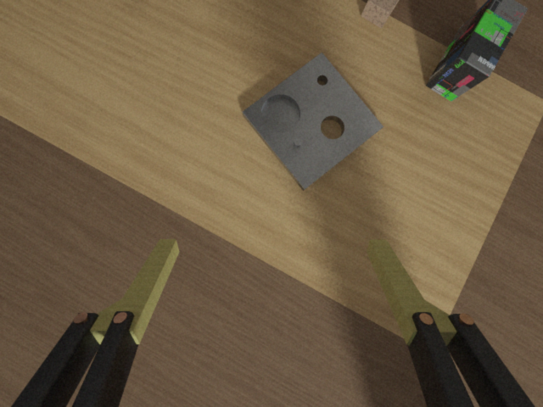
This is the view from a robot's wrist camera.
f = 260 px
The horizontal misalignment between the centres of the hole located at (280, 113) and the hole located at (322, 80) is 57 mm.
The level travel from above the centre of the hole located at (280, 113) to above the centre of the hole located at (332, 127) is 56 mm.
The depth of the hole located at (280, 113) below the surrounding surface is 7 mm.
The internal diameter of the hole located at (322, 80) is 11 mm.
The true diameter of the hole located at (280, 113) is 41 mm.
